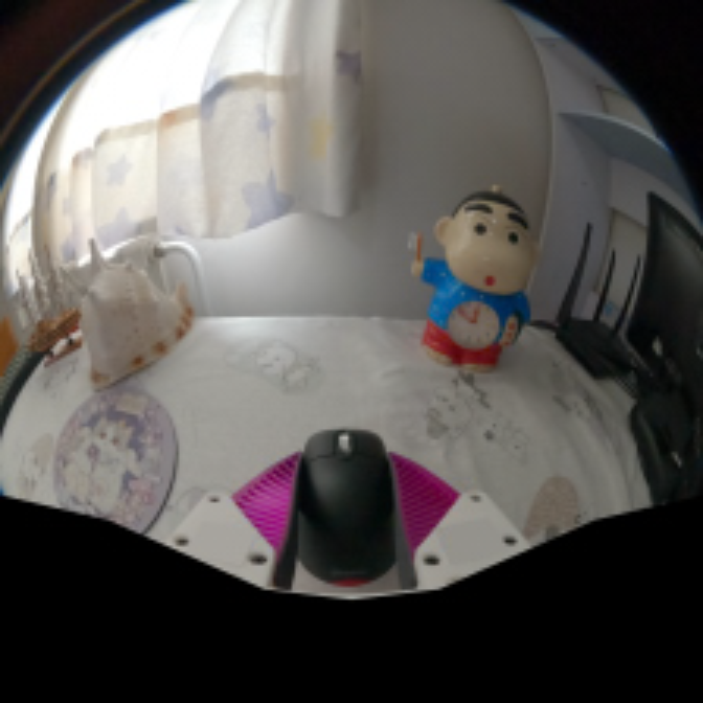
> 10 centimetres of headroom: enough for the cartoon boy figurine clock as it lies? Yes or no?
no
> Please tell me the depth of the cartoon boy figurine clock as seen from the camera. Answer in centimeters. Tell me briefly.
Roughly 24.4 centimetres.
